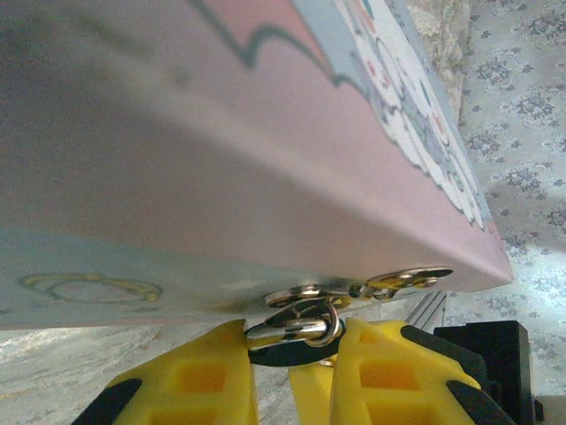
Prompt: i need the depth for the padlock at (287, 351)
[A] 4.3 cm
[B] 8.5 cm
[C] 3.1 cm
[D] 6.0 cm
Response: [B] 8.5 cm

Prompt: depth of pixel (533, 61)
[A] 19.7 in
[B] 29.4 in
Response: [A] 19.7 in

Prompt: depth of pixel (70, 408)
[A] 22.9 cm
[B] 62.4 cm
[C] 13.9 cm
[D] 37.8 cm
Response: [C] 13.9 cm

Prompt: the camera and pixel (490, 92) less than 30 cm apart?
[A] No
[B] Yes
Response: [A] No

